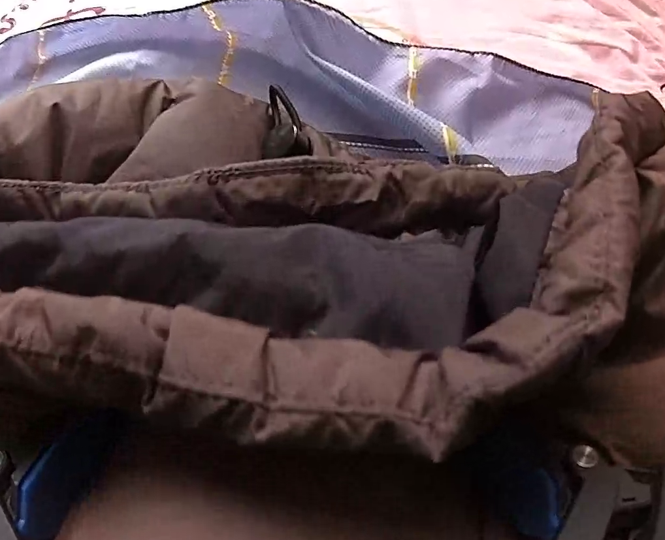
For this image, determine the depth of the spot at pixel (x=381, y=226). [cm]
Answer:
11.0
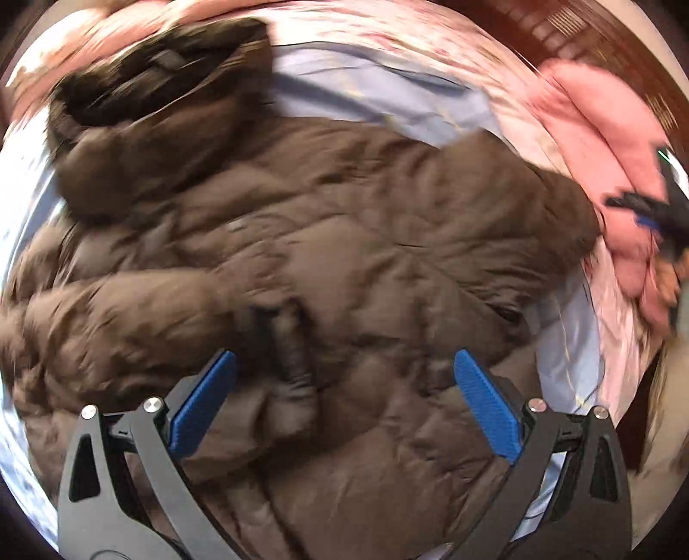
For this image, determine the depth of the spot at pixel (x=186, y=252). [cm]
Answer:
19.9
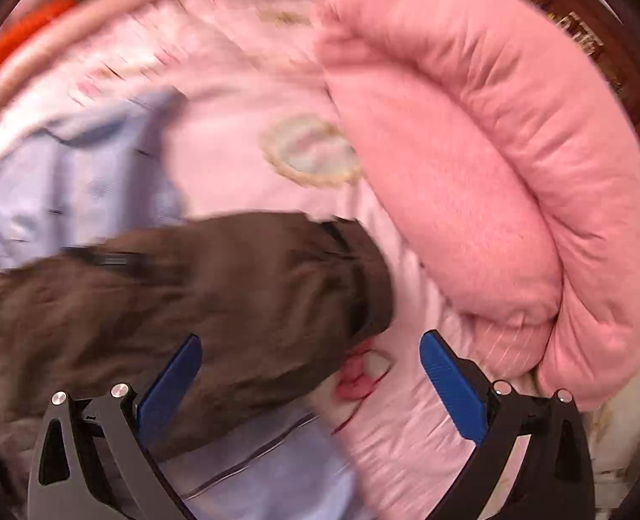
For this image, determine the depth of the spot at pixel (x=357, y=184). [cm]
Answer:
27.2
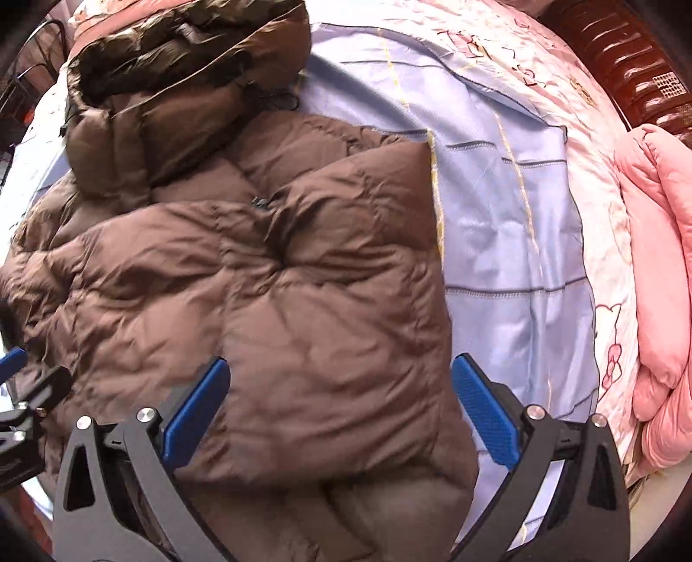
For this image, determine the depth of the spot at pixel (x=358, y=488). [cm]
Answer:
15.3
